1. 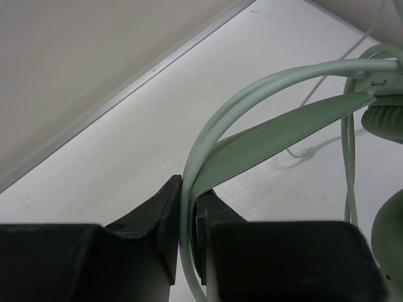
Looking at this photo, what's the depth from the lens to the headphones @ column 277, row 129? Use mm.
roughly 117 mm

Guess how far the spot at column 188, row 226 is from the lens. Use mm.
roughly 117 mm

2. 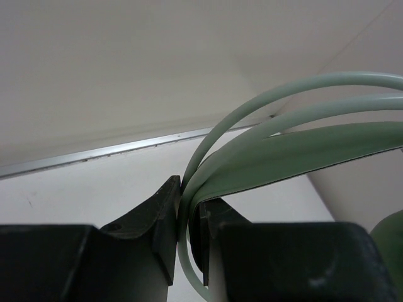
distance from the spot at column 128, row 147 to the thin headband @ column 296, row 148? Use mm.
roughly 596 mm

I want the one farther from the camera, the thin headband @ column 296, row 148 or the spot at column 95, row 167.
the spot at column 95, row 167

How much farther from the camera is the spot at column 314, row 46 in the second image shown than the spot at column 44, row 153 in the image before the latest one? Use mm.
101 mm

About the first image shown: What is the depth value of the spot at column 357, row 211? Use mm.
roughly 430 mm

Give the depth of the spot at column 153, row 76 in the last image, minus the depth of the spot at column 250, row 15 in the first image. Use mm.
-126 mm

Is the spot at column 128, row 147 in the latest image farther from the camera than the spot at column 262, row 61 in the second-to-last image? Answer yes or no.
yes

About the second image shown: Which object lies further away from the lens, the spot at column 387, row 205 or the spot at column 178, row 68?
the spot at column 387, row 205

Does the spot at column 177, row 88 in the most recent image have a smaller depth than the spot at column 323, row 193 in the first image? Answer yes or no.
no

